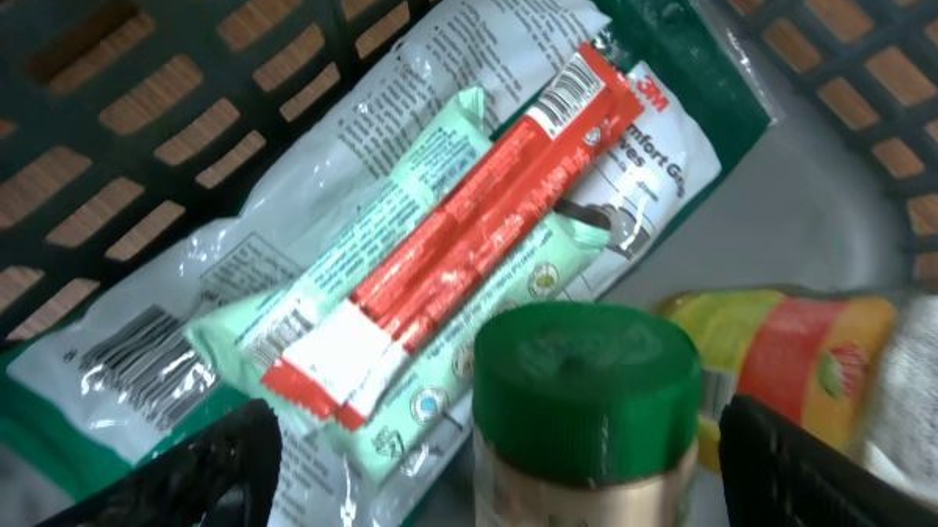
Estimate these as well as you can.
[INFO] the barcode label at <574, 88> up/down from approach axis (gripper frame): up: 2 in
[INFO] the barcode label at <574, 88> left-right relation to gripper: right
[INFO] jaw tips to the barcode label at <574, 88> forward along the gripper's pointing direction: 4 in
